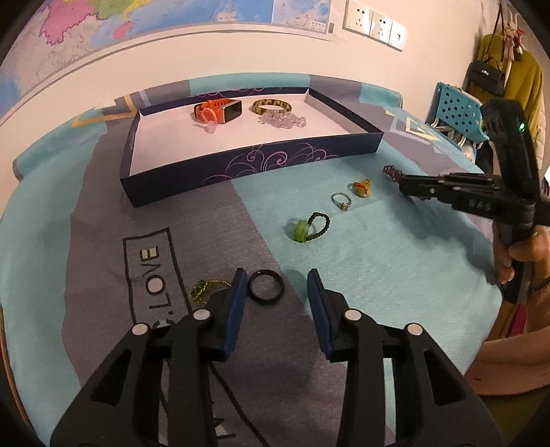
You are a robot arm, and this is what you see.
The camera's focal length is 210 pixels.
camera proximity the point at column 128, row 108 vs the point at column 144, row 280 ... point at column 144, row 280
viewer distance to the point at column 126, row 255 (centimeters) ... 12
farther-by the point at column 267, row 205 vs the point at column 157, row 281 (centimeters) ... 5
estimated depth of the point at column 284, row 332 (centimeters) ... 11
